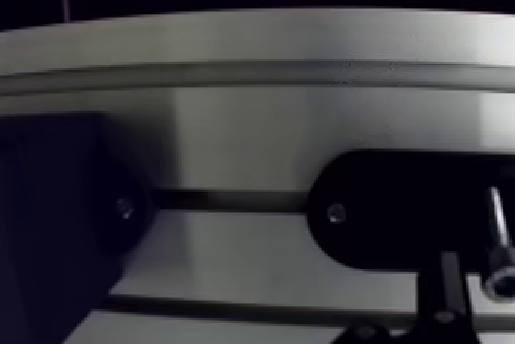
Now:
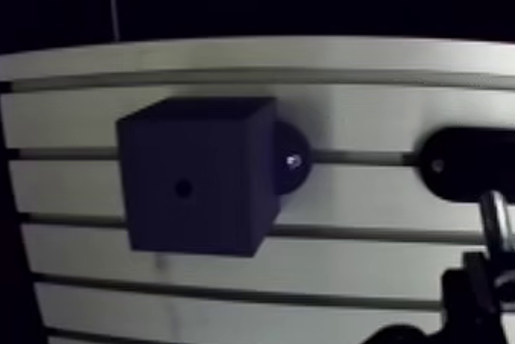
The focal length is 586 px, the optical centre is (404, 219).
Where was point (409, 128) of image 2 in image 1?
[296, 154]
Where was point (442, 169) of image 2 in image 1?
[343, 220]
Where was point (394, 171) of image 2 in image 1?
[272, 221]
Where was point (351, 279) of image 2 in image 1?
out of view
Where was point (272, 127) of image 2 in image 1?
[91, 157]
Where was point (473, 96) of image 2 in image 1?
[394, 100]
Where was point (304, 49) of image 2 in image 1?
[137, 37]
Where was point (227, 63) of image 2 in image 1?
[40, 64]
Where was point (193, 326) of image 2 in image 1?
out of view
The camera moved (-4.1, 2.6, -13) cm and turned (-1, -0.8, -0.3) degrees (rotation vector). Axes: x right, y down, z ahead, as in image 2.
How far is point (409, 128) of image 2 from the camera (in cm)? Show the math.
Match in image 1: (296, 154)
Lens distortion: small
With the camera's turn undone = (296, 154) rotated by (1, 0.8, 0.3) degrees = (305, 143)
Disparity in x = 305 - 409 = -104 px
Pixels from centre = 305 - 404 = -99 px
Depth = (focal length × move right - pixels from centre × move ahead) / disparity = (586 × (-4.1) - (-99) × (-13)) / (-104) = (-2402.6 - 1287) / (-104) = -3689.6 / (-104) = 35.5 cm
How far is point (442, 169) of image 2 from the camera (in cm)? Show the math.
Match in image 1: (343, 220)
Lens distortion: small
With the camera's turn undone = (343, 220) rotated by (1, 0.8, 0.3) degrees = (351, 209)
Disparity in x = 351 - 442 = -91 px
Pixels from centre = 351 - 404 = -53 px
Depth = (focal length × move right - pixels from centre × move ahead) / disparity = (586 × (-4.1) - (-53) × (-13)) / (-91) = (-2402.6 - 689) / (-91) = -3091.6 / (-91) = 34.0 cm
